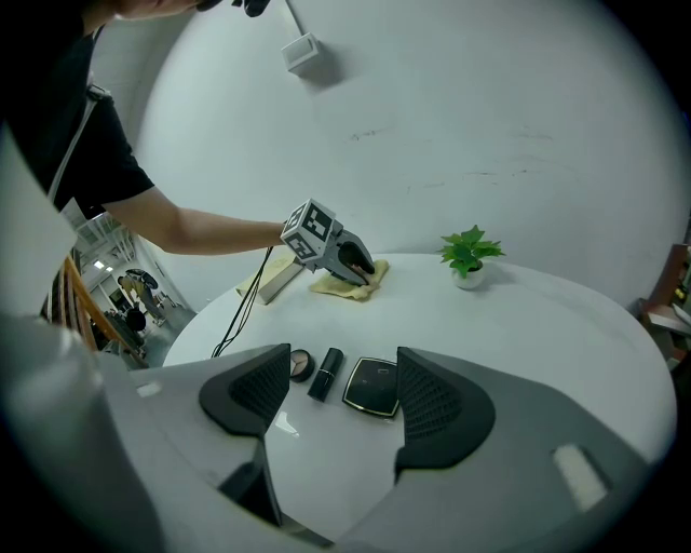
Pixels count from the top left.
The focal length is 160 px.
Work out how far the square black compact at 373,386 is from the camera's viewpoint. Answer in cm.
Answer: about 16.8 cm
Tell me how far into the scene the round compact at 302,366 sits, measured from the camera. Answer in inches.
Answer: about 8.5 in
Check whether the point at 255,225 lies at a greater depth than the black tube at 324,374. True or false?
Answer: true
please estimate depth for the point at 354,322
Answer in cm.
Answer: about 28.7 cm
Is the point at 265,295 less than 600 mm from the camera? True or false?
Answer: true
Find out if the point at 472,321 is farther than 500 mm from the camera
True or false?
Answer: false
